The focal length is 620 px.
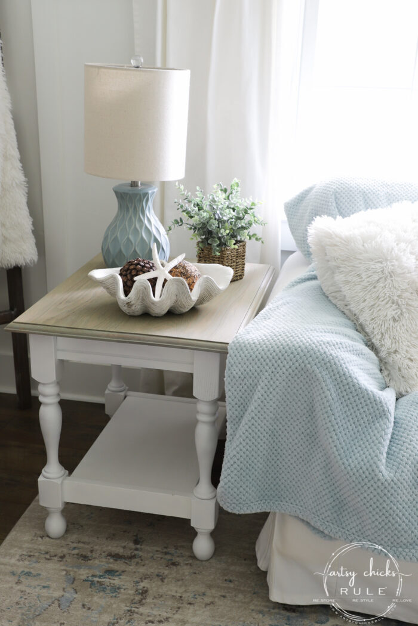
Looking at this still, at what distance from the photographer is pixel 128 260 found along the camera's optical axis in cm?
167

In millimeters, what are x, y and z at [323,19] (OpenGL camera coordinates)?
(361, 929, -1957)

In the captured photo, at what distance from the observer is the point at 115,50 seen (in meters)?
1.97

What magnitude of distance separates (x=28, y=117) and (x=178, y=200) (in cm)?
59

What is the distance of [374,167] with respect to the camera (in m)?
2.04

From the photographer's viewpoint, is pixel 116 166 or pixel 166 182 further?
pixel 166 182

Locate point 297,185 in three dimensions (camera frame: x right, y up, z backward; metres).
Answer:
(0.30, 0.44, -2.12)

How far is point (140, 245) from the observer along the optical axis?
1.66 meters

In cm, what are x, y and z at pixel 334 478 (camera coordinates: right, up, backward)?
(25, -33, -125)

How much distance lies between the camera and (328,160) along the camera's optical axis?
2.08 m

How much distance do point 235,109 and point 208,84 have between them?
110 millimetres

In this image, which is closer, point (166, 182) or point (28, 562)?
point (28, 562)

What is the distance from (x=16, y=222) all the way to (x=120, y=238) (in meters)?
0.52

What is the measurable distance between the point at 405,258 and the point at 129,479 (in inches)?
33.9

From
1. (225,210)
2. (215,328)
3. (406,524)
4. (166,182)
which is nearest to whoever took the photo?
(406,524)

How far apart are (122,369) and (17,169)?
782mm

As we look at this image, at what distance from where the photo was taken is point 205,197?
1.98 m

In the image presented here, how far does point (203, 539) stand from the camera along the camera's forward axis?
60.5 inches

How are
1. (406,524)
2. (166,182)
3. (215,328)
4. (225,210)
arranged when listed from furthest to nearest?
(166,182) → (225,210) → (215,328) → (406,524)

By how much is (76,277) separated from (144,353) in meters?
0.40

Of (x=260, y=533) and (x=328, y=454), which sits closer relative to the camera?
(x=328, y=454)

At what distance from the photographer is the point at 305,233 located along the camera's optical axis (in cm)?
174

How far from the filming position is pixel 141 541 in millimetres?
1607
